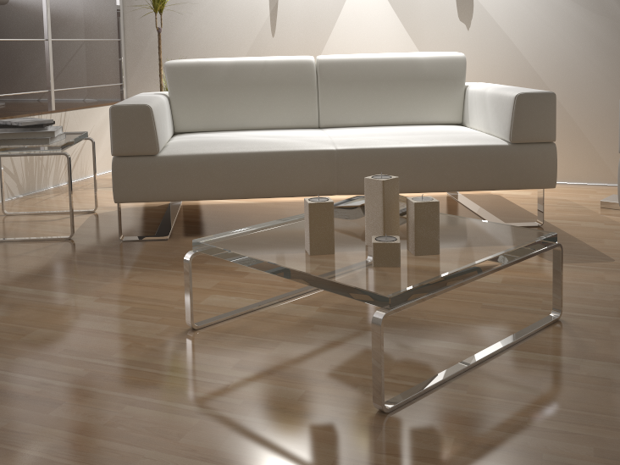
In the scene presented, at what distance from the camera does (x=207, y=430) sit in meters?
1.60

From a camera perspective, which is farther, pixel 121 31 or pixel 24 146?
pixel 121 31

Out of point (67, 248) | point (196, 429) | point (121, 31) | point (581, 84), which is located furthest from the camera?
point (121, 31)

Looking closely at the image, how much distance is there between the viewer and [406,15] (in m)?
4.19

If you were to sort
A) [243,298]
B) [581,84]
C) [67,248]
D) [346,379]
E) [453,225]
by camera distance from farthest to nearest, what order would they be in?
1. [581,84]
2. [67,248]
3. [243,298]
4. [453,225]
5. [346,379]

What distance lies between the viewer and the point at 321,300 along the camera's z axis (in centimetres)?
236

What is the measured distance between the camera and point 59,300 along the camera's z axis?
238 cm

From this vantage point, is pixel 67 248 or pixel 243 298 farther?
pixel 67 248

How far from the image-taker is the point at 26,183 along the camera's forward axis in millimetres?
4081

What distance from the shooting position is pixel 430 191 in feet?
9.84

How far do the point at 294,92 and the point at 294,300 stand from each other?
1.40 metres

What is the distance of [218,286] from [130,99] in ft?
3.38

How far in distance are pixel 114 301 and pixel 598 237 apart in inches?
74.2

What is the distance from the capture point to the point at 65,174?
440 centimetres

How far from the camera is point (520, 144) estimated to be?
300 cm

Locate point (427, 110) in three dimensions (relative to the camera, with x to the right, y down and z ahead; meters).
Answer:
(0.56, -0.58, 3.53)

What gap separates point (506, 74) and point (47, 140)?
248 centimetres

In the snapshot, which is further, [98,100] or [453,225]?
[98,100]

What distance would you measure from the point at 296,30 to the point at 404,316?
2.67m

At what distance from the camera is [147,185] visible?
288cm

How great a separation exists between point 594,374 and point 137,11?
388cm

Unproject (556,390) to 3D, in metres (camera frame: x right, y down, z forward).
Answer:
(0.55, 0.34, 1.77)

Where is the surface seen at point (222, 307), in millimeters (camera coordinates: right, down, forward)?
(-267, 224, 2298)
